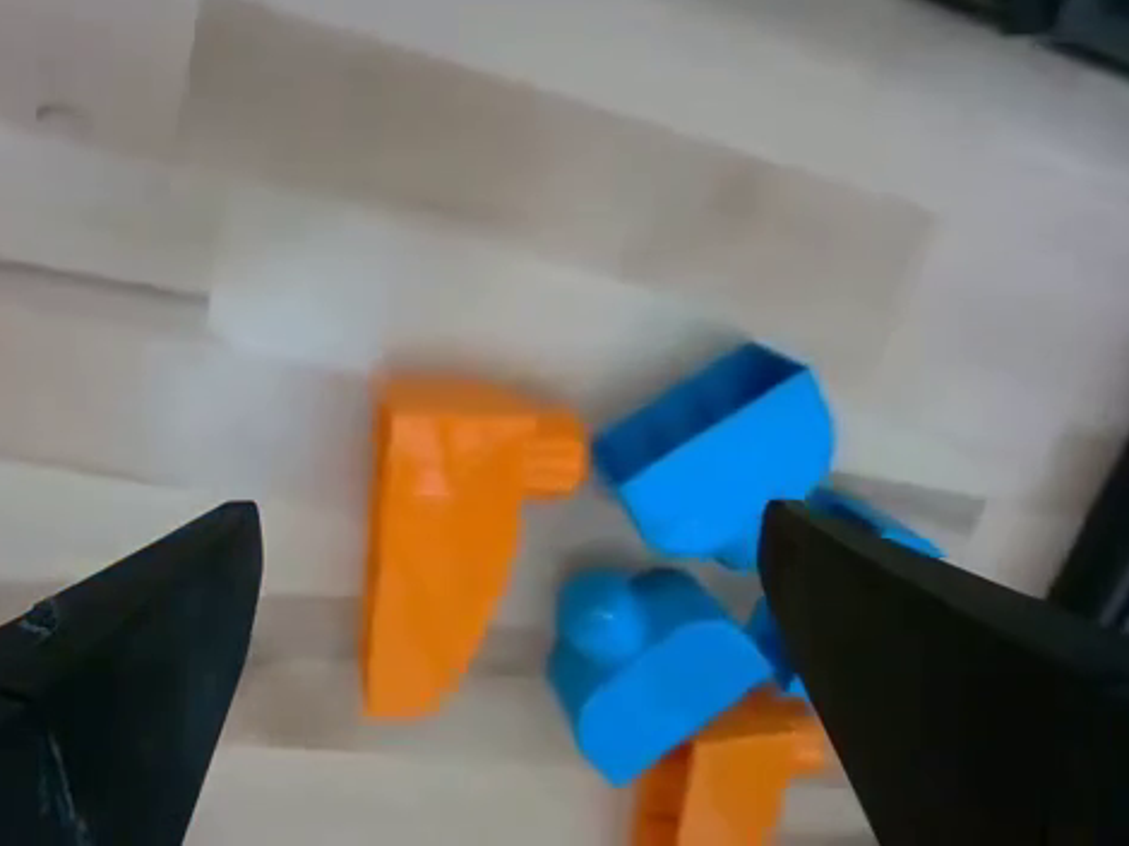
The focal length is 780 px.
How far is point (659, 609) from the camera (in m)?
0.245
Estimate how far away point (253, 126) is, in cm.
19.9
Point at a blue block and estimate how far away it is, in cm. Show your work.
Pixel: (659, 664)
Endpoints: (577, 577), (693, 731)
Size in the image = √((693 − 577)² + (731 − 577)²) = 193 px
Actual size ≈ 6.1 cm
Distance = focal length × actual size ÷ size in the image = 780 × 6.1 ÷ 193 = 24.7 cm
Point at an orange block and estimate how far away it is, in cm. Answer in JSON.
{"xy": [484, 450], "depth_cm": 20.7}
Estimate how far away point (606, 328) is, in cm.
23.5
